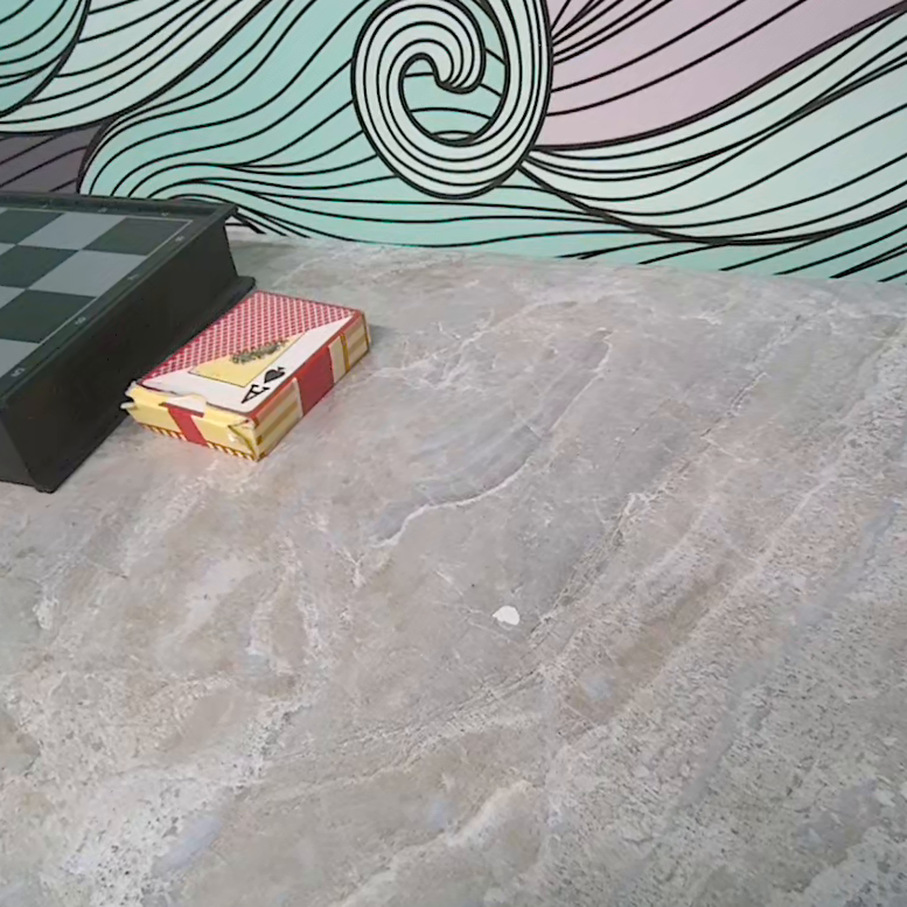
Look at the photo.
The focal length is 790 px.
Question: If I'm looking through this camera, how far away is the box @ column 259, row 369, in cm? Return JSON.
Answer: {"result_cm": 33.7}

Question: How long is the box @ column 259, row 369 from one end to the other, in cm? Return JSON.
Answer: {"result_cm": 9.7}

